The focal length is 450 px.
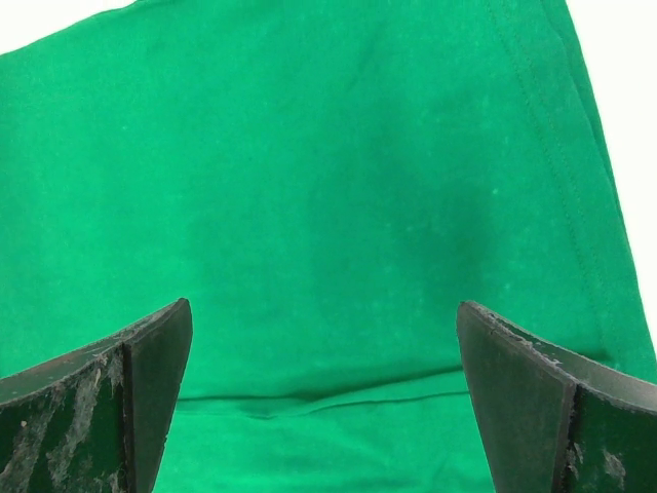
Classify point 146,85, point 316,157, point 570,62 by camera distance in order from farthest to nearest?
point 146,85 → point 316,157 → point 570,62

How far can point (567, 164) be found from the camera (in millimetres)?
196

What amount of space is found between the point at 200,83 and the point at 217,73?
0.011 meters

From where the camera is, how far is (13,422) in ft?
0.216

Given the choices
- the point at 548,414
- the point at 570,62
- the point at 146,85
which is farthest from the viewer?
the point at 146,85

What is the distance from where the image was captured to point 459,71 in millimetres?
207

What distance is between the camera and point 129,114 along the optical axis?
262 millimetres

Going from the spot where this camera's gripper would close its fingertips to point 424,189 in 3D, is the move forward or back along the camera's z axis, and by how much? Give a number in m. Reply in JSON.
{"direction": "forward", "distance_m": 0.067}

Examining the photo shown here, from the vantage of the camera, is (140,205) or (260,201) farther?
(140,205)

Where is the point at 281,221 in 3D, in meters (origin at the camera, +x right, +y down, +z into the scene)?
(-0.025, -0.013, 0.239)

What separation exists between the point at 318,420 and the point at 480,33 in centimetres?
21.0

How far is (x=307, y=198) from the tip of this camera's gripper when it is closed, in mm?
97

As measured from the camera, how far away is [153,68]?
25.5 cm

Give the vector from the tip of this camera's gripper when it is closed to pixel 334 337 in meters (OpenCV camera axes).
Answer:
(0.005, 0.027, 0.086)

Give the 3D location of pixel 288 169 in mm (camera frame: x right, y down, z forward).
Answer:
(-21, -40, 236)

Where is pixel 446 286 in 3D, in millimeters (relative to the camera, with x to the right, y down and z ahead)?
(57, 19, 216)

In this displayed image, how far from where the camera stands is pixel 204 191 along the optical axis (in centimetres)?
25.1

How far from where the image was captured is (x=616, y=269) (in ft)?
0.633

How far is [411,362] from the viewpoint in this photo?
224 millimetres

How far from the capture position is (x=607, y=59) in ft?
0.619

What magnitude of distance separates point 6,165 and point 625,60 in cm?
35.8

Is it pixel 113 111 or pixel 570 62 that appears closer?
pixel 570 62

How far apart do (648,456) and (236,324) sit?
0.706 feet

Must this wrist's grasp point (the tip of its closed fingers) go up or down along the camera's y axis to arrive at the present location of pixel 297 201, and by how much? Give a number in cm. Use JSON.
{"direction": "up", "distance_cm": 4.5}

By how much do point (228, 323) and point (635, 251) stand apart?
0.206m

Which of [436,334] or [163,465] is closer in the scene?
[436,334]
